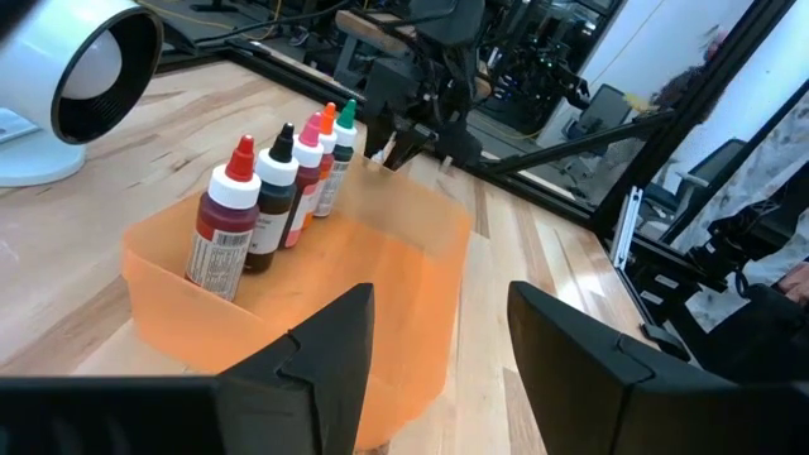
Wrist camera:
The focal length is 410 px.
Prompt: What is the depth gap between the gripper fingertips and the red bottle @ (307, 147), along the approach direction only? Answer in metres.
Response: 0.219 metres.

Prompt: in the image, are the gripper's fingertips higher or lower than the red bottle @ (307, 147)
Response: Lower.

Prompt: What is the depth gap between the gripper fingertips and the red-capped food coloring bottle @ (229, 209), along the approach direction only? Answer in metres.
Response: 0.130 metres.

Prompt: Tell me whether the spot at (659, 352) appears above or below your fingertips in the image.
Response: Below.

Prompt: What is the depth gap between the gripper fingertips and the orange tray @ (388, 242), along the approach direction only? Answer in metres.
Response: 0.316 metres.

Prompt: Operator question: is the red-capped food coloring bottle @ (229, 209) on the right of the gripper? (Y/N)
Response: N.

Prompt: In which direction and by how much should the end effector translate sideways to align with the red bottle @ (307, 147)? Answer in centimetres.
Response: Left: 8.7 centimetres.

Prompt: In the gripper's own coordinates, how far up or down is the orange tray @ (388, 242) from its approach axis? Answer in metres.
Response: Down: 0.107 metres.

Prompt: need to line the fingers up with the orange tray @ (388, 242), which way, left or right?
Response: Left.

